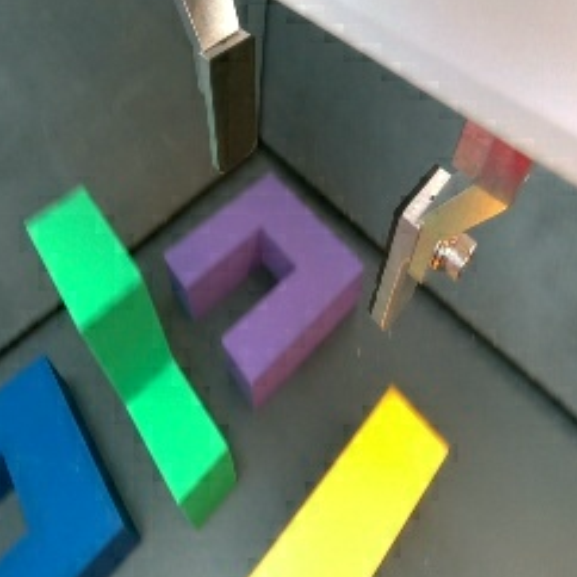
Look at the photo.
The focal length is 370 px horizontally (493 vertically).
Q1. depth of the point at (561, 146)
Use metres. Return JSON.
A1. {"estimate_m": 0.057}

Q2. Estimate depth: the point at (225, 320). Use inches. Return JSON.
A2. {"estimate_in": 10.6}

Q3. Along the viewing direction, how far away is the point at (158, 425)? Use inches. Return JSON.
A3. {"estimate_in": 7.3}

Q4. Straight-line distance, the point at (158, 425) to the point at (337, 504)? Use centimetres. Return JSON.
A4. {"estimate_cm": 9.3}

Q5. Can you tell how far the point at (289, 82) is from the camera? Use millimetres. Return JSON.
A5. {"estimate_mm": 335}

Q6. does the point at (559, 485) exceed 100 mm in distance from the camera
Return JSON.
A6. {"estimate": true}

